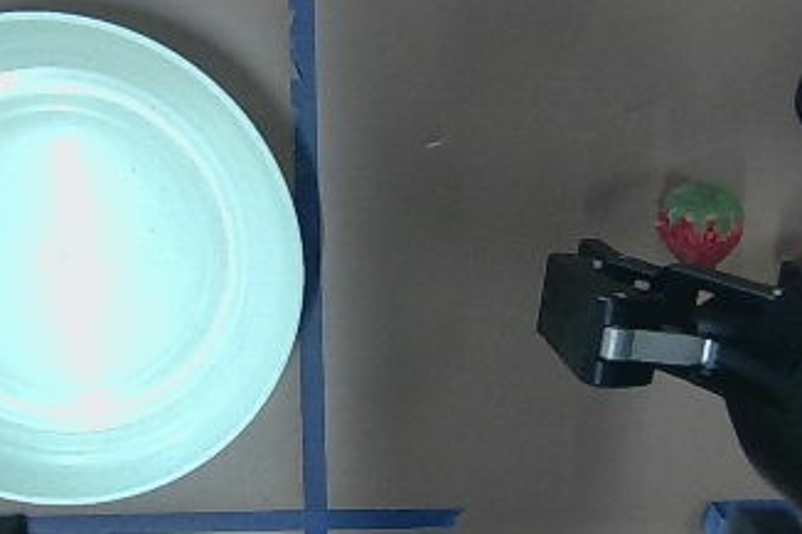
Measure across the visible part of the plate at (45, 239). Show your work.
True size ≈ 19.8 cm
Edge pixels: (47, 13), (47, 503)
Apparent size = 503 - 13 = 490 px
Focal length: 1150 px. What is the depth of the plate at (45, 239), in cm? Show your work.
Distance from the camera = focal length · true size / apparent size = 1150 · 19.8 / 490 = 46.5 cm
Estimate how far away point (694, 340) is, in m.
0.305
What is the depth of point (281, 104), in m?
0.450
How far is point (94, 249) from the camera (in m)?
0.464
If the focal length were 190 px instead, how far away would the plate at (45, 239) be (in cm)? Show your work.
Distance from the camera = focal length · true size / apparent size = 190 · 19.8 / 490 = 7.7 cm
